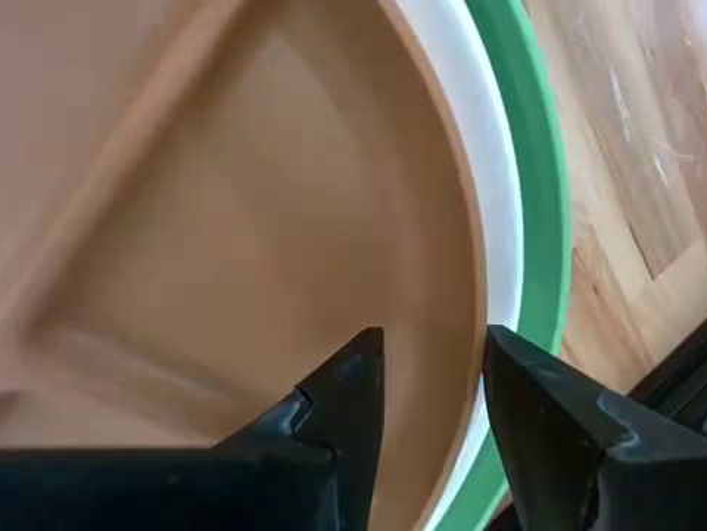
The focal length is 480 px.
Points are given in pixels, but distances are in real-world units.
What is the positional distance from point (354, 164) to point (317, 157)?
0.011m

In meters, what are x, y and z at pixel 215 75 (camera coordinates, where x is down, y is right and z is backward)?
(-0.047, -0.034, -0.121)

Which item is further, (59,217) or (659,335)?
(659,335)

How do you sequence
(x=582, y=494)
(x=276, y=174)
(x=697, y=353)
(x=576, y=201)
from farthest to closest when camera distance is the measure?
(x=697, y=353), (x=576, y=201), (x=276, y=174), (x=582, y=494)

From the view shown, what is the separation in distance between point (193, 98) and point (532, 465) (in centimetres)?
11.3

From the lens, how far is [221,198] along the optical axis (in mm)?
132

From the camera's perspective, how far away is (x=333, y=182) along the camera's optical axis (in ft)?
0.408

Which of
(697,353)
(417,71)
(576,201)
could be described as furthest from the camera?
(697,353)

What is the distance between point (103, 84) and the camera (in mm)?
122

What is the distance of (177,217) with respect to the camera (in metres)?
0.133

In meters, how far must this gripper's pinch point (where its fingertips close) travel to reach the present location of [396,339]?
0.014

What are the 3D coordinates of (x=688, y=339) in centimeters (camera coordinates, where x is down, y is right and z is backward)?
(3.4, 15.3, -20.4)

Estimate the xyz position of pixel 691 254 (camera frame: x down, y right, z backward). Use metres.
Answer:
(-0.005, 0.144, -0.190)

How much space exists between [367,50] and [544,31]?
6.8 centimetres

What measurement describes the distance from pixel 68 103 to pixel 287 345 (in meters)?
0.082

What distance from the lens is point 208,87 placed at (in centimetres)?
12.2

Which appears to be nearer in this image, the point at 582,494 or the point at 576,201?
the point at 582,494

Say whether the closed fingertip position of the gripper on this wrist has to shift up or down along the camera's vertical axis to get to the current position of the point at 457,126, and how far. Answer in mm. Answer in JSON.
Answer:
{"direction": "up", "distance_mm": 50}

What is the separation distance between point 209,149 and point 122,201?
2.7 cm

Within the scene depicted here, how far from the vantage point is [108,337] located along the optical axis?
139 millimetres

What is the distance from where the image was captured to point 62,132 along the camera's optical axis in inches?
4.92

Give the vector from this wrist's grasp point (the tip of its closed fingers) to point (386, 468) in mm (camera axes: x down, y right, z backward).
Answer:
(30, -12, -6)

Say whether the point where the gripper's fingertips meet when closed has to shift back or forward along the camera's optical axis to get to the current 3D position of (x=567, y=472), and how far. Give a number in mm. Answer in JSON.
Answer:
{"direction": "back", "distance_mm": 42}

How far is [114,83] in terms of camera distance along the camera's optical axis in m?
0.122

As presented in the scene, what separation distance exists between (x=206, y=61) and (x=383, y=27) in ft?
0.151

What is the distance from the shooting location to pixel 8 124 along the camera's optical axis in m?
0.122
